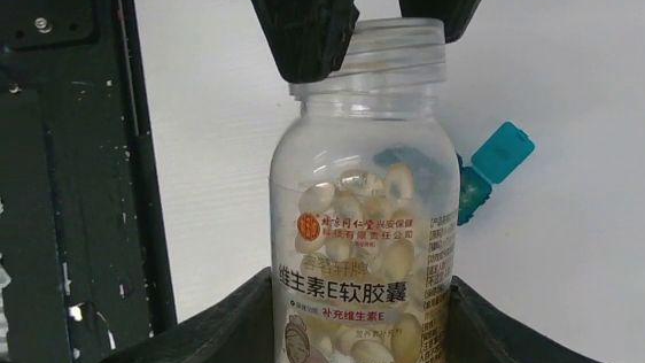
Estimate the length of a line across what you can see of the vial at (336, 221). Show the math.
Real span ≈ 4.7 cm
Endpoints: (271, 221), (456, 221)
Span in pixels = 456 - 271 = 185 px
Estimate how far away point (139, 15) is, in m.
0.348
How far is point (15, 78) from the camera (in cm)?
33.9
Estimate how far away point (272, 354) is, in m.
0.131
